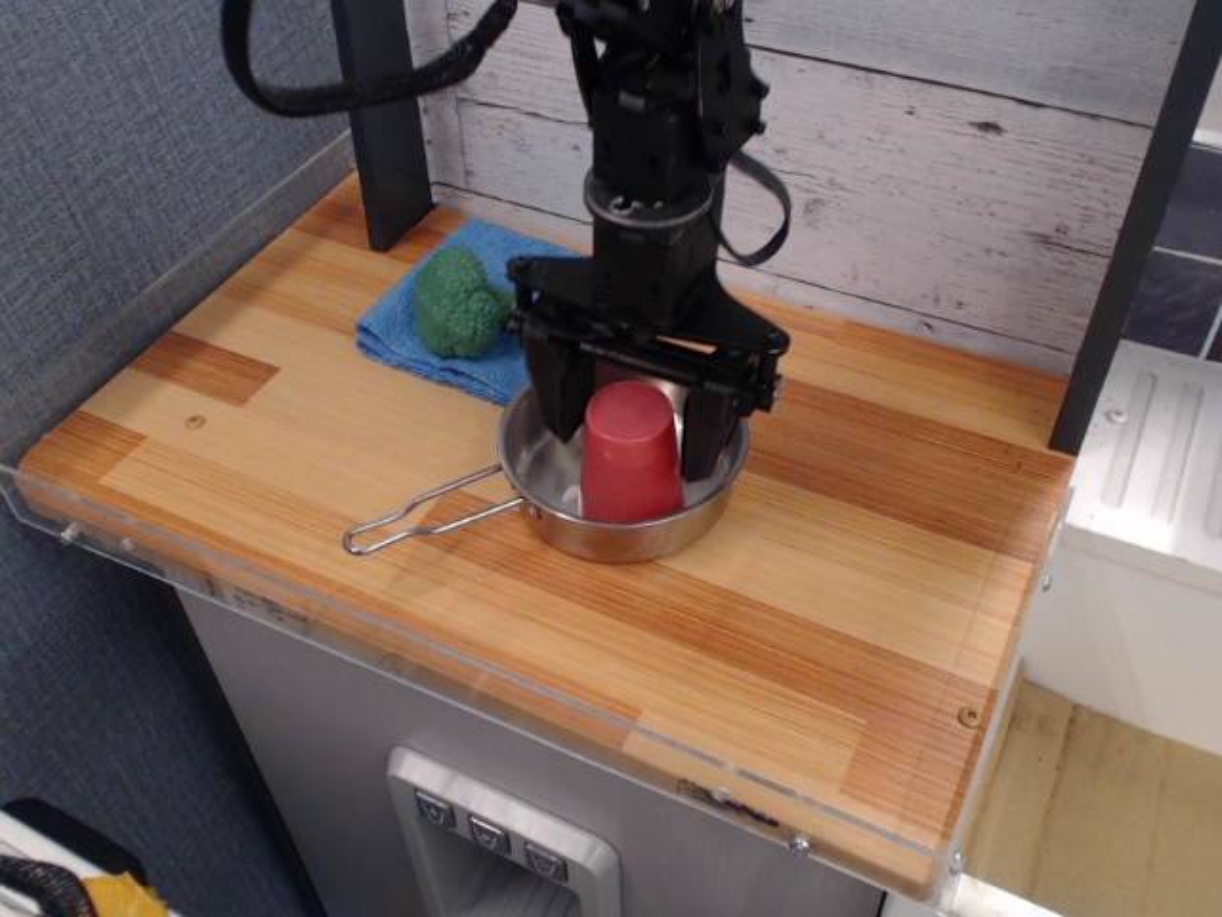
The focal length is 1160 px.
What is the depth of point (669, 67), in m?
0.34
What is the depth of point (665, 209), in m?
0.35
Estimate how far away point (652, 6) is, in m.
0.28
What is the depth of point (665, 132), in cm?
32.8
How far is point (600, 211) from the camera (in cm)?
34.8
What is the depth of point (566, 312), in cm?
40.8
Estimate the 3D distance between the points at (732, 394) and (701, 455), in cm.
3.3
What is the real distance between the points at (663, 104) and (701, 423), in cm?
11.3
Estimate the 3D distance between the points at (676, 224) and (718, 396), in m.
0.06
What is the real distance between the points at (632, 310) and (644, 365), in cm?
2.9
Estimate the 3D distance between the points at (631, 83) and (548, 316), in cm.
9.7
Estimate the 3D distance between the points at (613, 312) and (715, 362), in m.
0.04
